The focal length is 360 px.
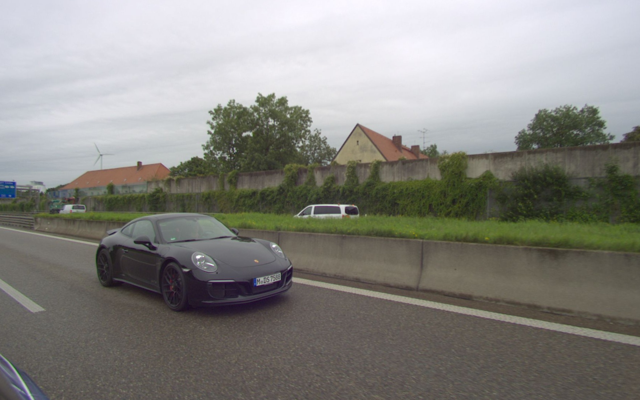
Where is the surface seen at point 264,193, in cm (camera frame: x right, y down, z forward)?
(-652, -73, 4236)

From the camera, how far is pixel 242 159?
48509 millimetres

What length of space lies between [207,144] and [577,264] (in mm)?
48697

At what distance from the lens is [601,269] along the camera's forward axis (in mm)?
4645

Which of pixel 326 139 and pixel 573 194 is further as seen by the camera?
pixel 326 139

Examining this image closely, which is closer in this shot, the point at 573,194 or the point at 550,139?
the point at 573,194

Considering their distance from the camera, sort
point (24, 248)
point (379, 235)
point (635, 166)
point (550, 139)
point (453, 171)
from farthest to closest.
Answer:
1. point (550, 139)
2. point (453, 171)
3. point (635, 166)
4. point (24, 248)
5. point (379, 235)

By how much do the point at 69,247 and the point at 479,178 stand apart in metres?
27.9

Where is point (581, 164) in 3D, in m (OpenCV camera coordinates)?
(18.48, -2.44, 26.29)

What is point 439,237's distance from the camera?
20.8 ft

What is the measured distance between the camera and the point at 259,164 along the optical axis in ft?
153

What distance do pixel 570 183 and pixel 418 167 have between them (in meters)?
11.4

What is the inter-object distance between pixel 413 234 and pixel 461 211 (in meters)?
25.7

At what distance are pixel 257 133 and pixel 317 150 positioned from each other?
64.6 feet

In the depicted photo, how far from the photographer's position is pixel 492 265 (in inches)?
213

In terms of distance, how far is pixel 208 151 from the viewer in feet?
174

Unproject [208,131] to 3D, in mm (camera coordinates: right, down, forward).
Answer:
(-16749, -9906, 53934)

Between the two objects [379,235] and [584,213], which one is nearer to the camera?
[379,235]

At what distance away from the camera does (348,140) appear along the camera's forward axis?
45.1 m

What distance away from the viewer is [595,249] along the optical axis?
474 centimetres

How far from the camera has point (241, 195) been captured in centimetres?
4452

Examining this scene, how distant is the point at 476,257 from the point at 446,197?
26609mm

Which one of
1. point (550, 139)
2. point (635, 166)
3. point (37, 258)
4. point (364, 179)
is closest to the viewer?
point (37, 258)
